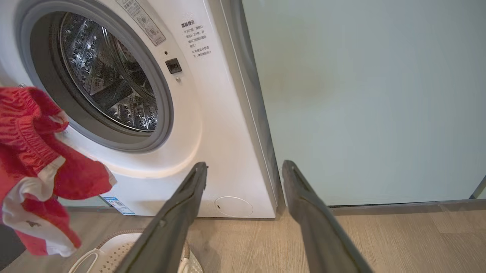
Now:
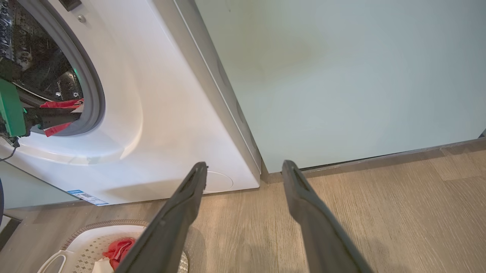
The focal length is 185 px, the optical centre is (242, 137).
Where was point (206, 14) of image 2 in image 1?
[264, 91]
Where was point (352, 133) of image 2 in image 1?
[359, 181]
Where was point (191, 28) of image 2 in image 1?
[251, 95]
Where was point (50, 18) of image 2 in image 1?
[157, 75]
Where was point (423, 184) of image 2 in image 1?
[422, 234]
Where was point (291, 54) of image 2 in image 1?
[317, 120]
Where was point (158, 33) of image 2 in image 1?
[230, 97]
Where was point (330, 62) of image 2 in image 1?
[345, 128]
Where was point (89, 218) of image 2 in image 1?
[111, 225]
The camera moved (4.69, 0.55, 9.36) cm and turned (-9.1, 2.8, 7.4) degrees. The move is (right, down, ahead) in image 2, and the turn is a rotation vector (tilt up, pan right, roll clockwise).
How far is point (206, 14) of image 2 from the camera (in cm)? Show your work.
Match in image 1: (264, 91)
Lens distortion: small
Without the rotation = (264, 91) rotated by (9.1, -2.8, -7.4) degrees = (247, 57)
Parallax in y = 57 − 14 = 43 px
Pixels from centre = 57 − 137 = -80 px
Depth = (focal length × move down − pixels from centre × move ahead) ÷ parallax = (185 × 0.55 − (-80) × 9.36) ÷ 43 = (101.75 − (-748.8)) ÷ 43 = 850.55 ÷ 43 = 19.8 cm
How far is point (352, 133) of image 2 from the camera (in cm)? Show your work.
Match in image 1: (359, 181)
Lens distortion: small
Without the rotation = (359, 181) rotated by (9.1, -2.8, -7.4) degrees = (347, 136)
Parallax in x = 347 − 352 = -5 px, too small to triangulate
Depth ≈ 32.8 cm
